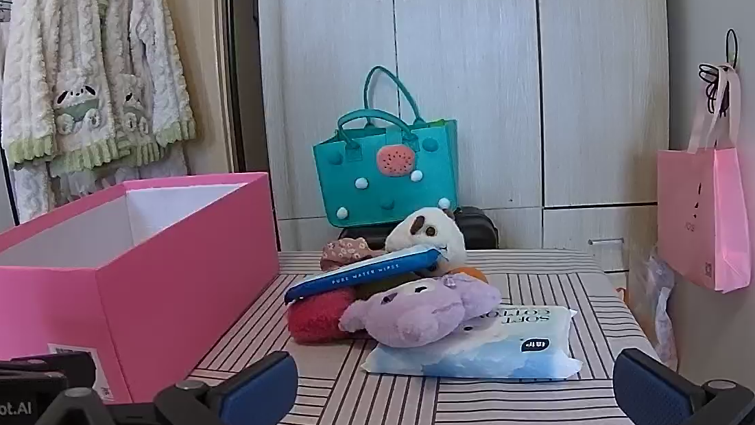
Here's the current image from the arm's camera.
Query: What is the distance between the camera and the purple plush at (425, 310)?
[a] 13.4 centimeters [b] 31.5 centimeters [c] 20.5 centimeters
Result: b
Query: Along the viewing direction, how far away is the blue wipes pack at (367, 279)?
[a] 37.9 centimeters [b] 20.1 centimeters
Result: a
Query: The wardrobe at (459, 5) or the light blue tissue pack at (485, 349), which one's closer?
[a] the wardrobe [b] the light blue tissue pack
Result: b
